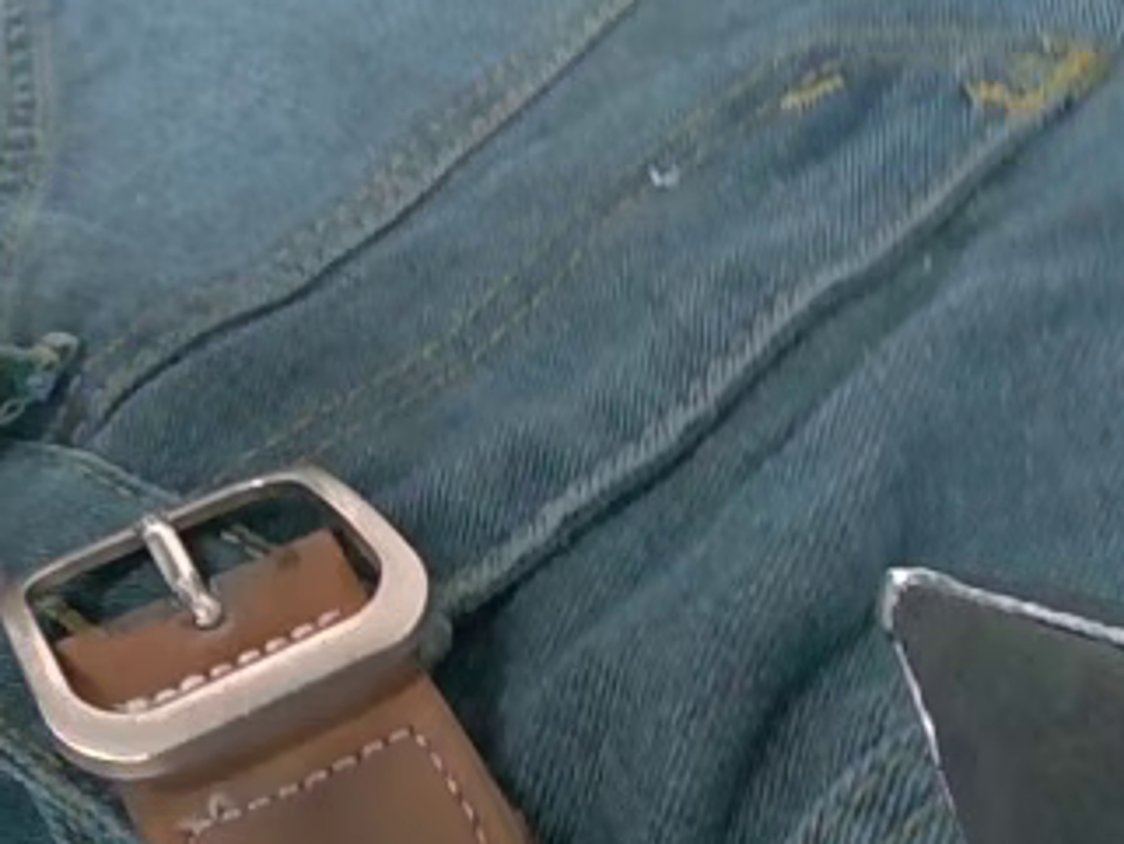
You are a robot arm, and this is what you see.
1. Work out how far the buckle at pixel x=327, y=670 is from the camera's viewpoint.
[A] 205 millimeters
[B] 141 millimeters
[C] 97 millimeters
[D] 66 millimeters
B
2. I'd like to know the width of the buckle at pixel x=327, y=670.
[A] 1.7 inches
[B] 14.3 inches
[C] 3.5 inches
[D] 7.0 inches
A
